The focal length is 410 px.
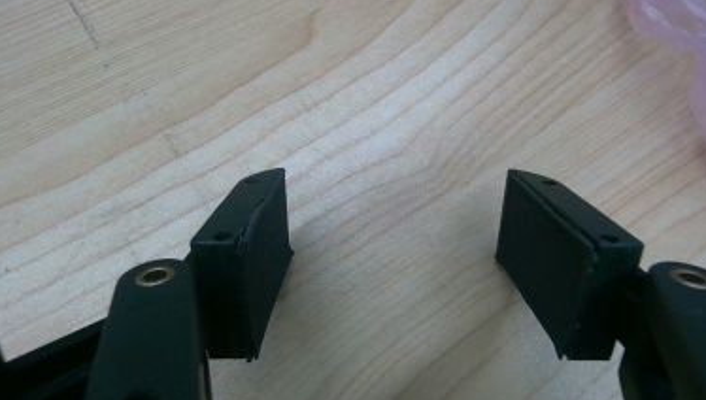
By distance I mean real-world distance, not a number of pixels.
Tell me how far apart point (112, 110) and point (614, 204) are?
0.500ft

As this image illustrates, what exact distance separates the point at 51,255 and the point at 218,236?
0.230 feet

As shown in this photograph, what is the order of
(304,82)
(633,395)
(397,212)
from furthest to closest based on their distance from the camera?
(304,82), (397,212), (633,395)

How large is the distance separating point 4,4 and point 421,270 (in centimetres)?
17.9

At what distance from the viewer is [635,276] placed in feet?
0.214

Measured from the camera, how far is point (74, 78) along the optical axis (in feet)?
0.448

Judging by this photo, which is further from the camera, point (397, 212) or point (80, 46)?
point (80, 46)

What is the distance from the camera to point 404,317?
0.099m

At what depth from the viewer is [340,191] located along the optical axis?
0.115 meters

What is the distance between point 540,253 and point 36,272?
121 mm

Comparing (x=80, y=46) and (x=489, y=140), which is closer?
(x=489, y=140)

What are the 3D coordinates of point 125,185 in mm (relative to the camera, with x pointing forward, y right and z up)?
(117, -65, 4)

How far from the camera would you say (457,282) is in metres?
0.103

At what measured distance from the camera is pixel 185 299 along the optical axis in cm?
6.1

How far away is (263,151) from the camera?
0.122 m

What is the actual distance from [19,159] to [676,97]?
0.668 feet

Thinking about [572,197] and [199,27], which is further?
[199,27]

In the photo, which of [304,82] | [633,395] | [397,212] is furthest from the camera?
[304,82]

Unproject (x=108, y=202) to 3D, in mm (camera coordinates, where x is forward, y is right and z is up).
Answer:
(115, -68, -1)

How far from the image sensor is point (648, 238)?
0.107 meters

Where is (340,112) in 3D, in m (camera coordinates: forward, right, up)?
(0.128, -0.004, 0.027)

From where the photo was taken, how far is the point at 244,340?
0.071 metres

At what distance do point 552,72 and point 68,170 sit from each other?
6.02 inches
